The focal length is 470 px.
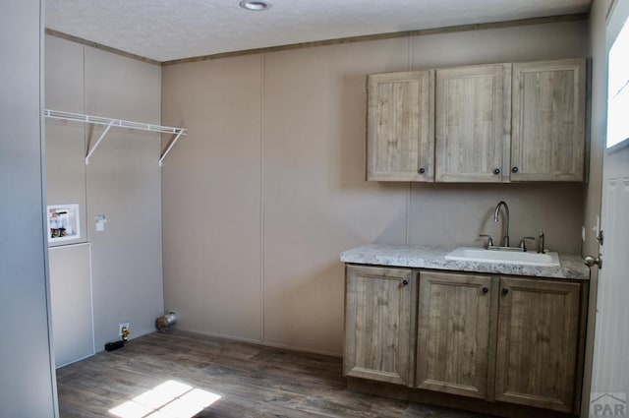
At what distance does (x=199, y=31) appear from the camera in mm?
3404

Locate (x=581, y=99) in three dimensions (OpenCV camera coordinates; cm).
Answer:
(153, -63, 268)

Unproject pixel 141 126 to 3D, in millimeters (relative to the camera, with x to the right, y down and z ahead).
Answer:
(-1449, -689, 3898)

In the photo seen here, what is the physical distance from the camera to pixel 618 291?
1604mm

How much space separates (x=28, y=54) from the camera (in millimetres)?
1566

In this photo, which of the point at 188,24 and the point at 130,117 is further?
the point at 130,117

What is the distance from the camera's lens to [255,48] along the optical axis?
3.86 metres

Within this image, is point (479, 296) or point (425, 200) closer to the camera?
point (479, 296)

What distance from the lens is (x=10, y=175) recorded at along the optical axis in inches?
59.6

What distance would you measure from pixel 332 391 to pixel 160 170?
2.55 m

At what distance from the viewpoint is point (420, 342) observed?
285 centimetres

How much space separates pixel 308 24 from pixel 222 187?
1.60 meters

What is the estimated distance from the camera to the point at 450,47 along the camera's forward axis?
10.7 ft

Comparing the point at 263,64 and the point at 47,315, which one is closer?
the point at 47,315

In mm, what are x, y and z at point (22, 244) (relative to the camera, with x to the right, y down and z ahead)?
(-974, 118, 1555)

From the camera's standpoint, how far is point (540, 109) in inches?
109

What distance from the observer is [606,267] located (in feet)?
6.23

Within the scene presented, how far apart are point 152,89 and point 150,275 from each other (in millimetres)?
1699

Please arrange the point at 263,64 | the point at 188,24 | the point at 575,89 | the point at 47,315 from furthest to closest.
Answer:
the point at 263,64 > the point at 188,24 > the point at 575,89 > the point at 47,315

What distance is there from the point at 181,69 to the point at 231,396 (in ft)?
9.34

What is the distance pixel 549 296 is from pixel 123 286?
326 cm

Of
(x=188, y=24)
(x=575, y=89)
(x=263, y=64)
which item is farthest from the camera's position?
(x=263, y=64)

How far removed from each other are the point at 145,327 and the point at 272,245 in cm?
143
